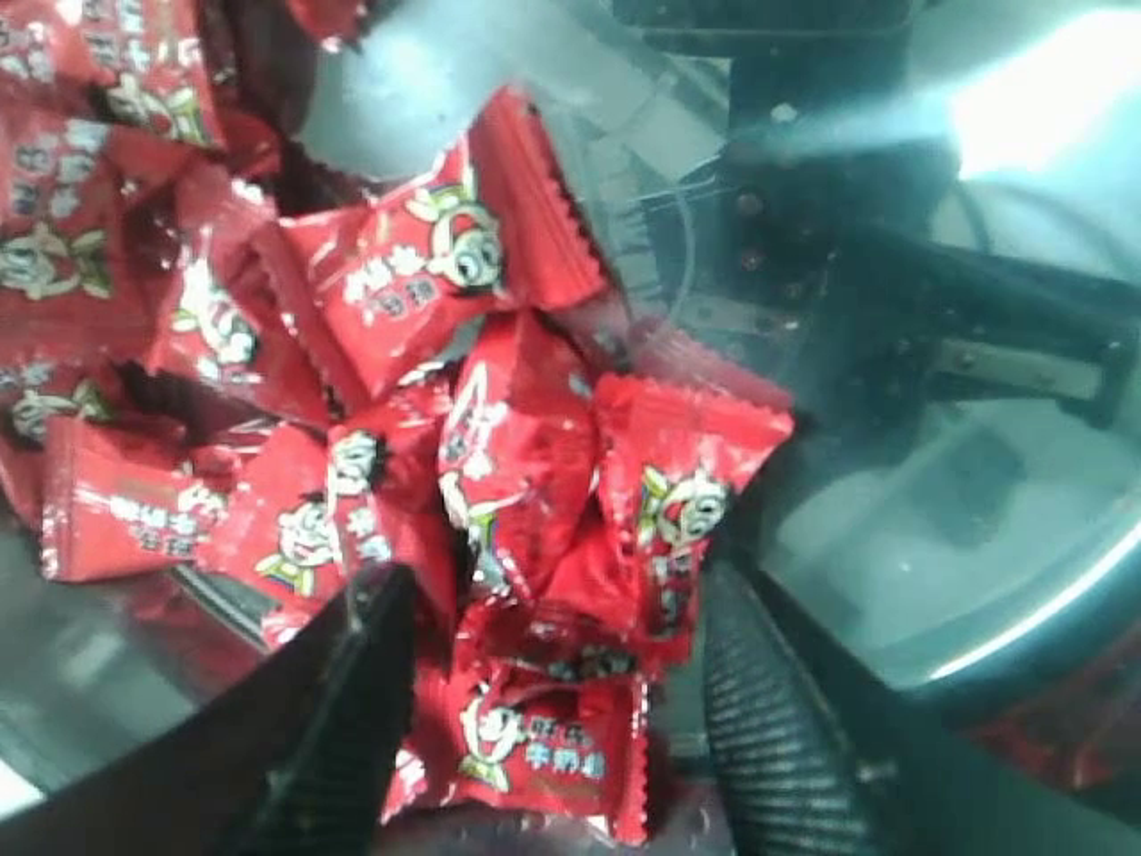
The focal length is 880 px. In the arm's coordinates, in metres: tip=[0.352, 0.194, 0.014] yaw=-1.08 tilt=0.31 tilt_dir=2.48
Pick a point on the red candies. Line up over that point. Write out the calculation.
Red candies: at (484, 446)
Where the gripper would land: (565, 621)
Error right in the picture ~ -0.012 m
Error up in the picture ~ 0.024 m
Picture right, in the arm's axes = (cos(yaw), sin(yaw)) = (cos(-1.08), sin(-1.08)) = (0.471, -0.882)
Picture up, in the arm's axes = (-sin(yaw), cos(yaw)) = (0.882, 0.471)
Move = error right * picture right + error up * picture up = -0.012 * (0.471, -0.882) + 0.024 * (0.882, 0.471) = (0.016, 0.022) m
Goal = tip + move = (0.352, 0.194) + (0.016, 0.022) = (0.368, 0.216) m
Distance to move = sqrt(0.016**2 + 0.022**2) = 0.027 m
Lined up before moving (within 0.02 m)? 0.027 >= 0.02, so no
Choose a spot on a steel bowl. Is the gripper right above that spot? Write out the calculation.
Steel bowl: at (892, 528)
Where the gripper would land: (565, 621)
Error right in the picture ~ 0.042 m
Error up in the picture ~ 0.007 m
Picture right, in the arm's axes = (cos(yaw), sin(yaw)) = (cos(-1.08), sin(-1.08)) = (0.471, -0.882)
Picture up, in the arm's axes = (-sin(yaw), cos(yaw)) = (0.882, 0.471)
Move = error right * picture right + error up * picture up = 0.042 * (0.471, -0.882) + 0.007 * (0.882, 0.471) = (0.026, -0.034) m
Goal = tip + move = (0.352, 0.194) + (0.026, -0.034) = (0.378, 0.160) m
Distance to move = sqrt(0.026**2 + (-0.034)**2) = 0.043 m
Lined up (within 0.02 m)? 0.043 >= 0.02, so no
